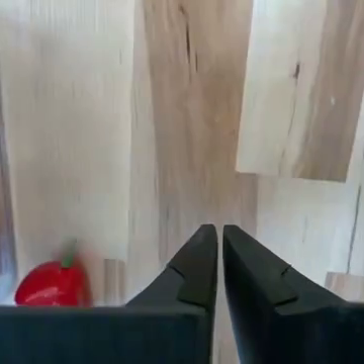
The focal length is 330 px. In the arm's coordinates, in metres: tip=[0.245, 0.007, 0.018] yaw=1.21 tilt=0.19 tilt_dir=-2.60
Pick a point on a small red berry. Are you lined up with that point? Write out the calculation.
Small red berry: at (53, 286)
Going straight down, the gripper lands at: (226, 218)
Gap right in the image ≈ -0.068 m
Gap up in the image ≈ -0.026 m
Image right, in the arm's axes = (cos(yaw), sin(yaw)) = (cos(1.21), sin(1.21)) = (0.353, 0.936)
Image up, in the arm's axes = (-sin(yaw), cos(yaw)) = (-0.936, 0.353)
Move = gap right × image right + gap up × image up = -0.068 × (0.353, 0.936) + (-0.026) × (-0.936, 0.353) = (0.000, -0.073) m
New position = tip + move = (0.245, 0.007) + (0.000, -0.073) = (0.245, -0.066) m
Distance to move = √(0.000² + (-0.073)²) = 0.073 m
Lined up (within 0.02 m)? 0.073 ≥ 0.02, so no
